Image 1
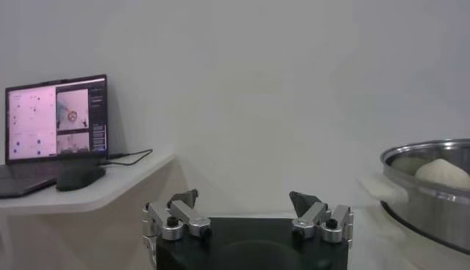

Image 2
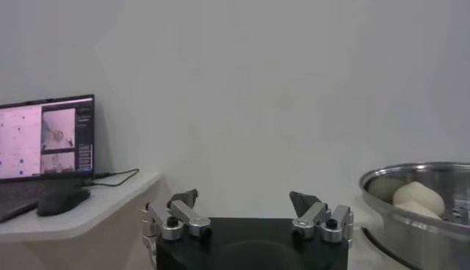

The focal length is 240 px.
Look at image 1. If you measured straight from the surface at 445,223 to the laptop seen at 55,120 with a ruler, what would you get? 0.939 m
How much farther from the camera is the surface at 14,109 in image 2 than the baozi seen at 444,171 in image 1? 0.359 m
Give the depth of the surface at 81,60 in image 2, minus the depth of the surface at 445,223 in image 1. 0.460 m
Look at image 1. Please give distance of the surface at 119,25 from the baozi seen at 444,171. 0.853 m
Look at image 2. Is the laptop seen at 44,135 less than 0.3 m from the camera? No
